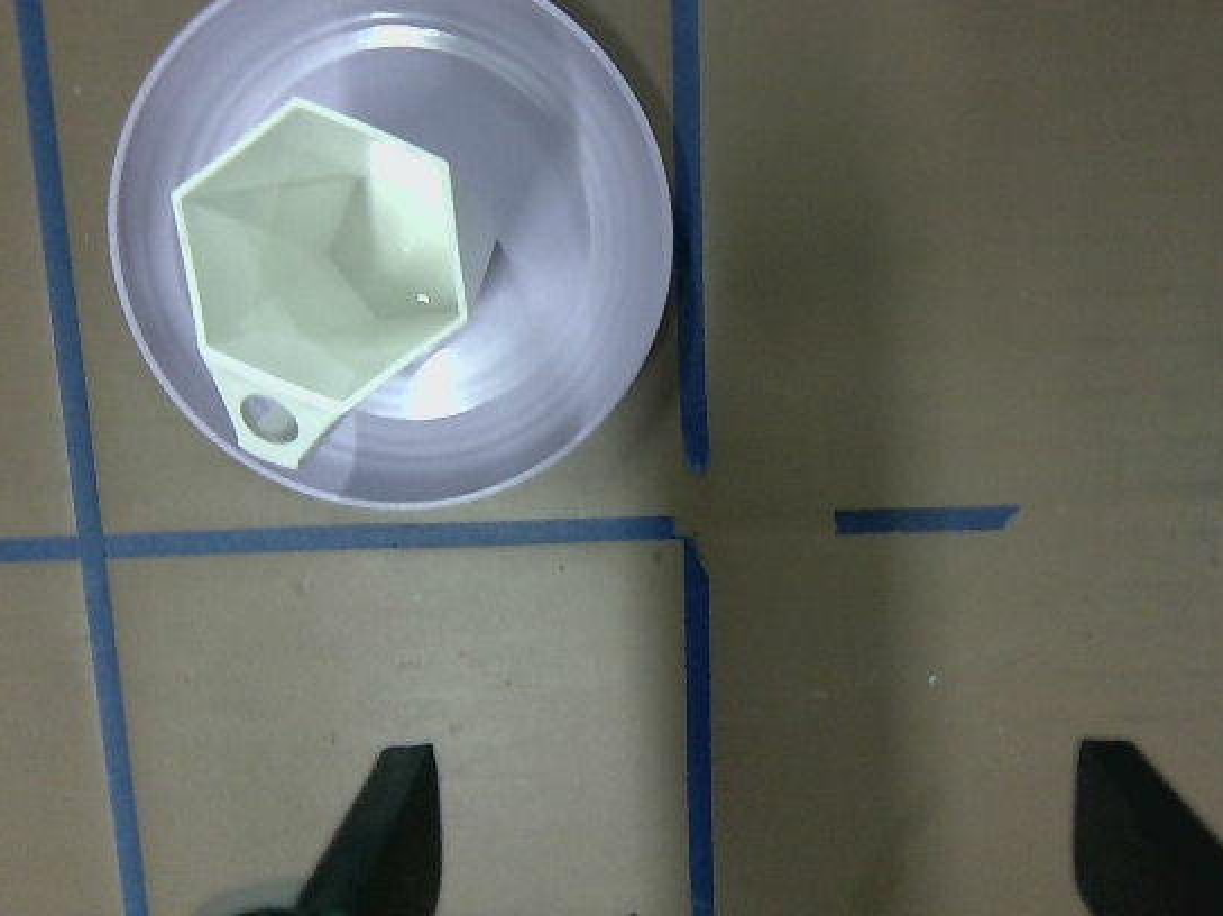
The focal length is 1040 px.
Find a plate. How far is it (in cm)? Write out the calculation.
Pixel: (429, 46)
Opposite edges: (111, 227), (669, 227)
Size in pixels = 669 − 111 = 558 px
True size ≈ 19.9 cm
Depth = focal length × true size ÷ size in pixels = 1040 × 19.9 ÷ 558 = 37.1 cm
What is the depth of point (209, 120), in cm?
37.7
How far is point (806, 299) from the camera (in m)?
0.402
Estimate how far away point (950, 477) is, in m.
0.415
